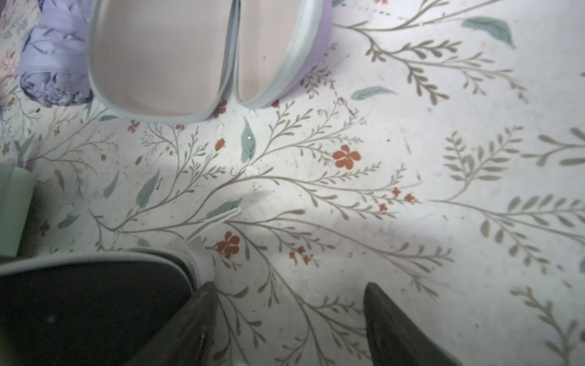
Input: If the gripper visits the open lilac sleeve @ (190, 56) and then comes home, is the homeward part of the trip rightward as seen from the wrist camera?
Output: yes
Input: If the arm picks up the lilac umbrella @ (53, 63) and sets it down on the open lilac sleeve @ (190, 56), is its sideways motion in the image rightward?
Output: yes
